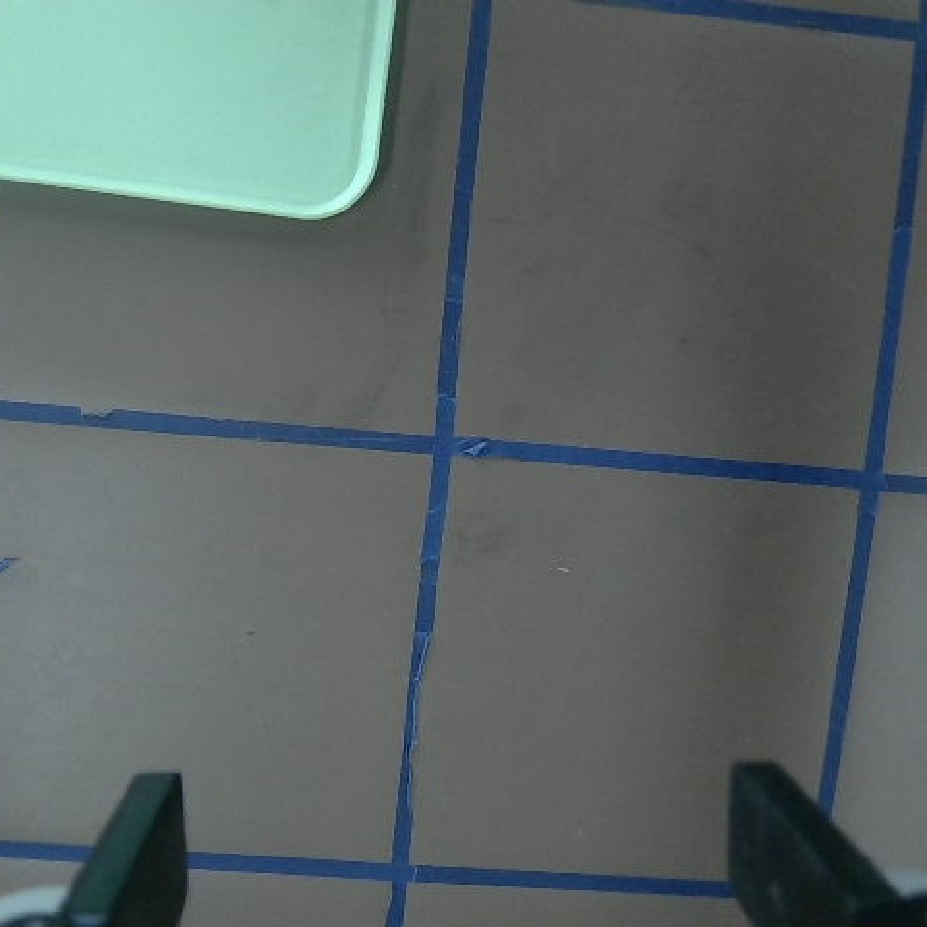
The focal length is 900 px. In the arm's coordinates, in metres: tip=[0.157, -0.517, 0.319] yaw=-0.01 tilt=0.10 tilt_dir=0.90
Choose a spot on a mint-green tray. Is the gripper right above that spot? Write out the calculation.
Mint-green tray: pixel (236, 105)
Where the gripper would land: (377, 559)
Error right in the picture ≈ -0.066 m
Error up in the picture ≈ 0.232 m
Picture right, in the arm's axes = (cos(yaw), sin(yaw)) = (cos(-0.01), sin(-0.01)) = (1.000, -0.010)
Picture up, in the arm's axes = (-sin(yaw), cos(yaw)) = (0.010, 1.000)
Move = error right × picture right + error up × picture up = -0.066 × (1.000, -0.010) + 0.232 × (0.010, 1.000) = (-0.064, 0.233) m
New position = tip + move = (0.157, -0.517) + (-0.064, 0.233) = (0.093, -0.284) m
Length of the move = √((-0.064)² + 0.233²) = 0.242 m
Lined up (within 0.02 m)? 0.242 ≥ 0.02, so no
